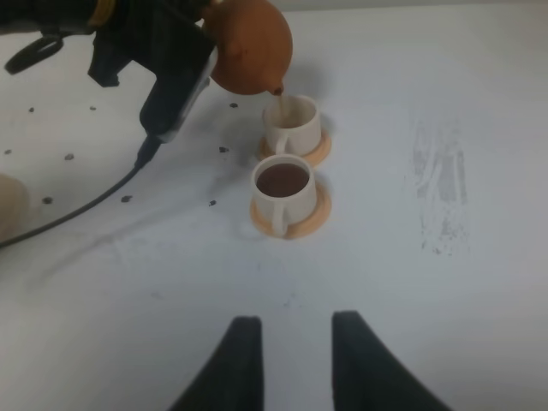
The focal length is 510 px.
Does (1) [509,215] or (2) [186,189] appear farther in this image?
(2) [186,189]

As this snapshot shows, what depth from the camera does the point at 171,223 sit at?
47.5cm

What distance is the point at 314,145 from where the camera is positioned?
1.625 feet

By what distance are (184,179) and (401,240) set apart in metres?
0.218

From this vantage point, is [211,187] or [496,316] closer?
[496,316]

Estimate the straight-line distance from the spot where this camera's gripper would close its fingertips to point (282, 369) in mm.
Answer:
265

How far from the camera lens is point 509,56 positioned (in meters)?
0.580

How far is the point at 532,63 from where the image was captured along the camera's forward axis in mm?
565

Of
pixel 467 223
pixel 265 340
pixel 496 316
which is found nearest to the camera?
pixel 496 316

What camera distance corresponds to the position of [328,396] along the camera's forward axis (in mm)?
355

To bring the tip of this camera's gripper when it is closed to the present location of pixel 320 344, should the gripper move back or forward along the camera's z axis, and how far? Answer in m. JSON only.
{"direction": "forward", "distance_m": 0.260}

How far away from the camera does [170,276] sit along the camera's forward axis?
1.430 ft

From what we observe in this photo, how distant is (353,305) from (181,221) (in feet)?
0.581

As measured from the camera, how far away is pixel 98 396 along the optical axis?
0.354 feet

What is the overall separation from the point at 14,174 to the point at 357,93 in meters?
0.376

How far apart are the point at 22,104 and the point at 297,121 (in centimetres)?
35.1

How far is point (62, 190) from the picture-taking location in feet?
1.708

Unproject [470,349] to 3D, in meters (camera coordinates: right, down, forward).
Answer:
(0.139, 0.099, 0.365)

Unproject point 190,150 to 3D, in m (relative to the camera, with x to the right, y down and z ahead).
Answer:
(-0.085, -0.061, 0.539)

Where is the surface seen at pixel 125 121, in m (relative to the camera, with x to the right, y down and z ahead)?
(-0.165, -0.099, 0.584)

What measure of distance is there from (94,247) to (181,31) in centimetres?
23.2

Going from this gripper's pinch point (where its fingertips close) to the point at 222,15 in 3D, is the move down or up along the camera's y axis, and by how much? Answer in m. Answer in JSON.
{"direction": "up", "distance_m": 0.165}

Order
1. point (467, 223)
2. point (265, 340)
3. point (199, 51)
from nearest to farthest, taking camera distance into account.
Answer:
point (199, 51)
point (265, 340)
point (467, 223)

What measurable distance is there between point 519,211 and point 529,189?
2.9 cm

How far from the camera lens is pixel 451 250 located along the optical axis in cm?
42.0

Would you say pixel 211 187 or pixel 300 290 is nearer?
pixel 300 290

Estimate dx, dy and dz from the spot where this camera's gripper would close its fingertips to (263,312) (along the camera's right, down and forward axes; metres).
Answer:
(-0.012, 0.051, 0.283)
